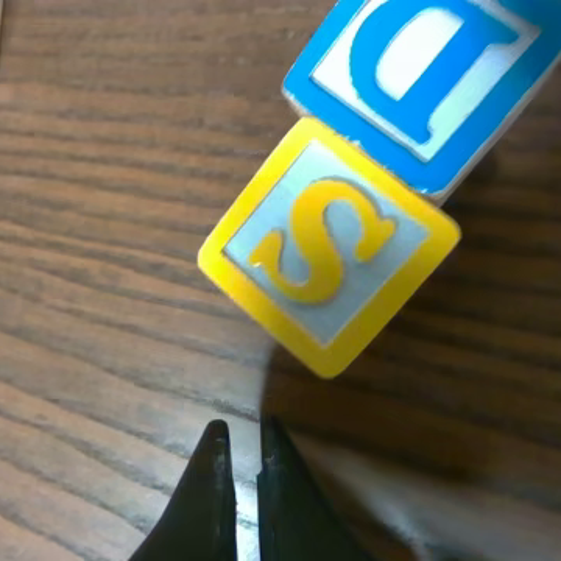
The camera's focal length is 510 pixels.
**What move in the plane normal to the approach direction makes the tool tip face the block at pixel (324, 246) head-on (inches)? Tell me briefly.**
Go 0.6 inches to the right and 1.7 inches up.

